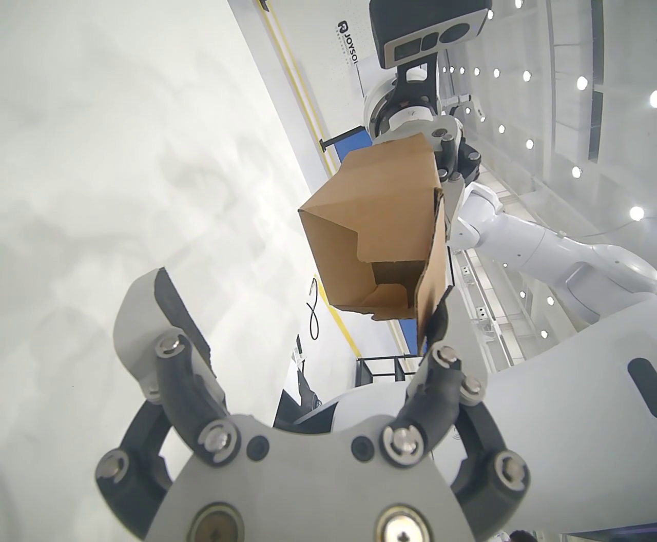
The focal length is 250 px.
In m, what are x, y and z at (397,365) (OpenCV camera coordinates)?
(0.807, 0.875, 2.369)

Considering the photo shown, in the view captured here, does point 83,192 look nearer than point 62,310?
No

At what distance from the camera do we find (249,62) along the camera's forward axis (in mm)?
471

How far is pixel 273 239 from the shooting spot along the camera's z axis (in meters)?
0.45

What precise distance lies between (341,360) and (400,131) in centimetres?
215.6

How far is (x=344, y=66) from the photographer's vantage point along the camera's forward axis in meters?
2.38

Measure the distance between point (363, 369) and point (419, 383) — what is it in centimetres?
258.8

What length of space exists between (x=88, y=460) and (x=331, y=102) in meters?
3.22

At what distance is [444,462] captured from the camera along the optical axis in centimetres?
32.3

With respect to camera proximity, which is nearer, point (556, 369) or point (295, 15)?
point (556, 369)

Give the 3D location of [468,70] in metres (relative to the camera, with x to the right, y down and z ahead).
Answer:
(3.204, -4.254, 4.765)

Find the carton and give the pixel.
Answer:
(368,230)

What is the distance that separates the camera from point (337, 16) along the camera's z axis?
2126mm

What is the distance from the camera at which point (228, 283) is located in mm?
323

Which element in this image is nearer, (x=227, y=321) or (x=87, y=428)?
(x=87, y=428)

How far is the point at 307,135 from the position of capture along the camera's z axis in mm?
2557

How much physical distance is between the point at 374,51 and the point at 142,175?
2.97 meters

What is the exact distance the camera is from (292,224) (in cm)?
53.1
